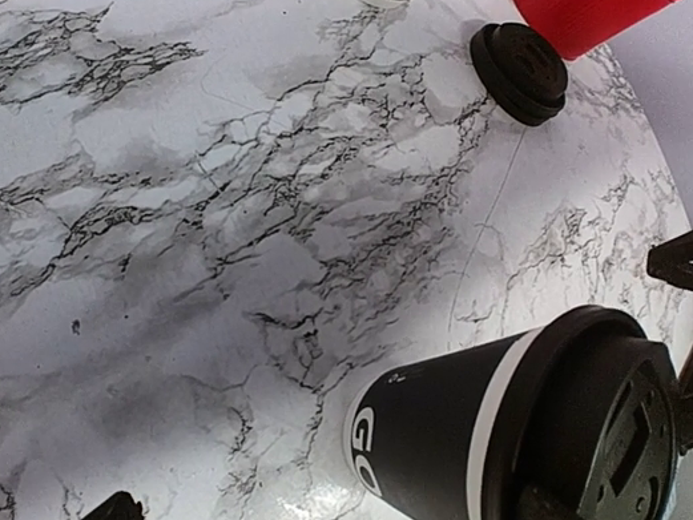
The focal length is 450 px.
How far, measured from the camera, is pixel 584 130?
37.3cm

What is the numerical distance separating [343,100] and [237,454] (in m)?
0.185

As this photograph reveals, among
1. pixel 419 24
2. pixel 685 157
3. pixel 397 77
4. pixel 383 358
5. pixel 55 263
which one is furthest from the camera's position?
pixel 685 157

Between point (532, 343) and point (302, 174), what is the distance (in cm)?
13.9

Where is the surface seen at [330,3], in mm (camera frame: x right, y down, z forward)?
(-8, -163, 253)

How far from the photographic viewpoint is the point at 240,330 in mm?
180

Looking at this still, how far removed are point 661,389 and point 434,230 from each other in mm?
157

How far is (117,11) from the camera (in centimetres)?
18.5

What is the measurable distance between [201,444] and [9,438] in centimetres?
7.7

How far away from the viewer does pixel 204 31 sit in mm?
206

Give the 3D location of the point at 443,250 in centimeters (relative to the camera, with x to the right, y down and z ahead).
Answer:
(5.4, -0.5, 24.4)

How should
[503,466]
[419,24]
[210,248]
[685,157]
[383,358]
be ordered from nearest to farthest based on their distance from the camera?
[503,466], [210,248], [383,358], [419,24], [685,157]

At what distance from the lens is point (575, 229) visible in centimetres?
32.0

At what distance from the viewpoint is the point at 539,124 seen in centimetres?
32.7

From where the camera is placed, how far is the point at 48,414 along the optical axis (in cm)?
13.5

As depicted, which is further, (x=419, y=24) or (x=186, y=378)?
(x=419, y=24)

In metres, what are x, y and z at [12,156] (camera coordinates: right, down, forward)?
(-0.138, -0.046, 0.148)

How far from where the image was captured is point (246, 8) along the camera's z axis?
0.222 metres

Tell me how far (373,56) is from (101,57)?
0.156m

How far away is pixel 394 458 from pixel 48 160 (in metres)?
0.179

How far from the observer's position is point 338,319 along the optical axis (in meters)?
0.203

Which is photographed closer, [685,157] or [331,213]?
[331,213]

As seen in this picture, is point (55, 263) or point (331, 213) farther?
point (331, 213)
